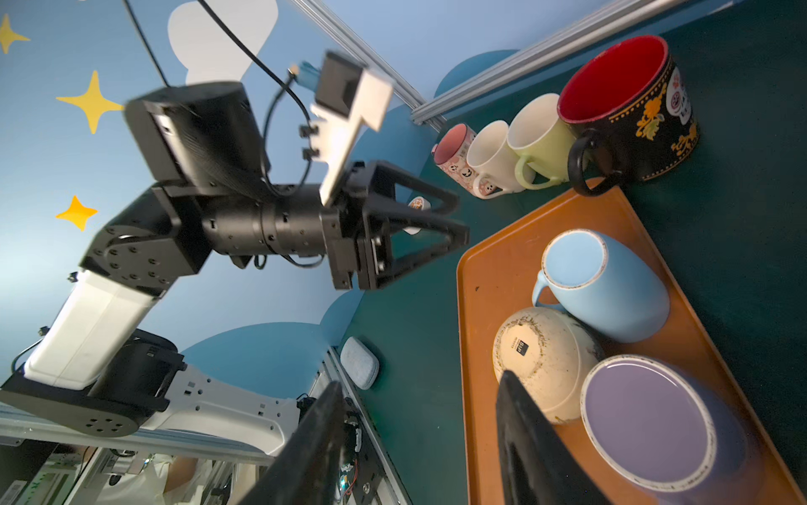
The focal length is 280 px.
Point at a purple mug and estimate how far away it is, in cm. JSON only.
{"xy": [650, 419], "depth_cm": 18.6}
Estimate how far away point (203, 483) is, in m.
1.09
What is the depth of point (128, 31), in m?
0.58
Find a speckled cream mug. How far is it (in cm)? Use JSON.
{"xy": [541, 354], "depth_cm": 25.6}
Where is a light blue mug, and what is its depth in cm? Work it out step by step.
Pixel: (606, 285)
Edges: (587, 324), (624, 245)
Apparent size = sqrt((624 - 587)**2 + (324 - 245)**2) = 87 px
Real size ~ 7.4 cm
Distance = focal length * real size / apparent size = 280 * 7.4 / 87 = 23.8 cm
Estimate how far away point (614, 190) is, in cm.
36.1
